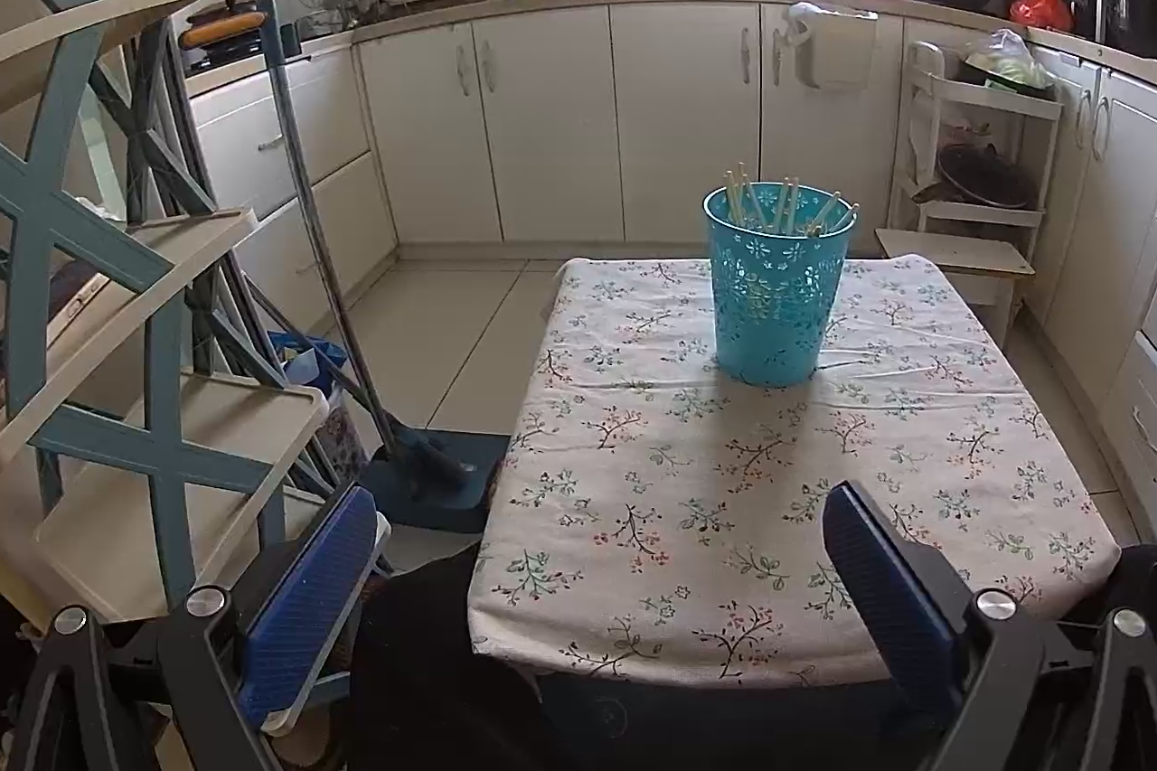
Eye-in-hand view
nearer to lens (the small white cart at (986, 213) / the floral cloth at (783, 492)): floral cloth
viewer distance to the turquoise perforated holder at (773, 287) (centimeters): 44
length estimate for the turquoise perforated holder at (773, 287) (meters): 0.20
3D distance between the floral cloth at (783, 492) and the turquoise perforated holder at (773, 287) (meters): 0.16
